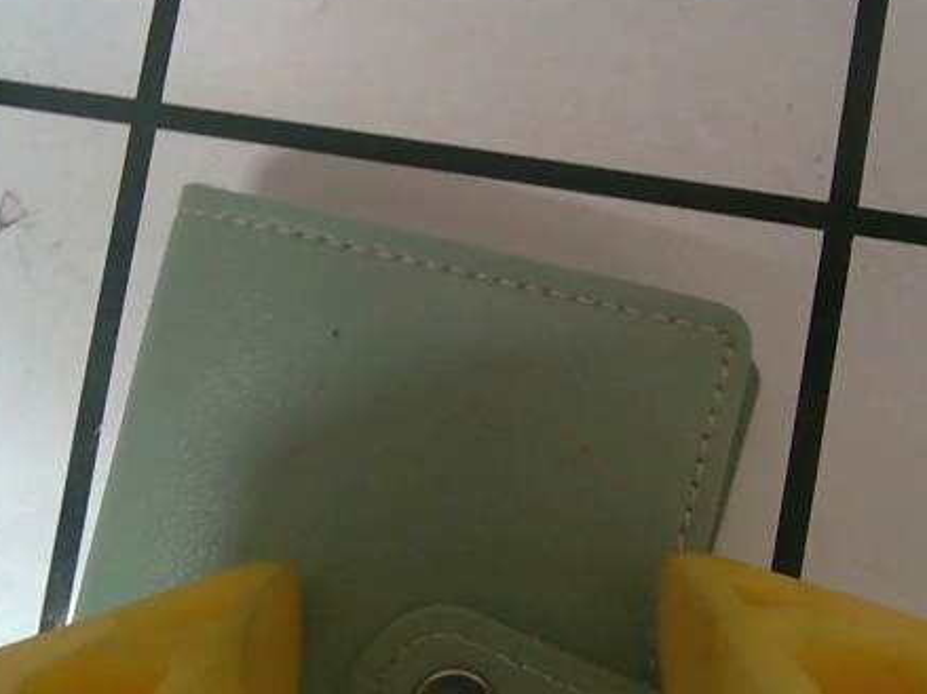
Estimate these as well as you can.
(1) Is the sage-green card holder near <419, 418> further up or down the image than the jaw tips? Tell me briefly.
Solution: In the image, the sage-green card holder near <419, 418> appears further up.
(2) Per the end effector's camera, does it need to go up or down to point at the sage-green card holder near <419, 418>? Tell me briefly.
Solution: Up, toward the sage-green card holder near <419, 418>.
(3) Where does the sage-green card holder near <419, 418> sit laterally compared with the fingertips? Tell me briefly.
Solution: About 7 millimeters left, I think.
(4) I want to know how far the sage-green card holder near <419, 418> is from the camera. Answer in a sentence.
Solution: The sage-green card holder near <419, 418> sits about 97 millimeters away.
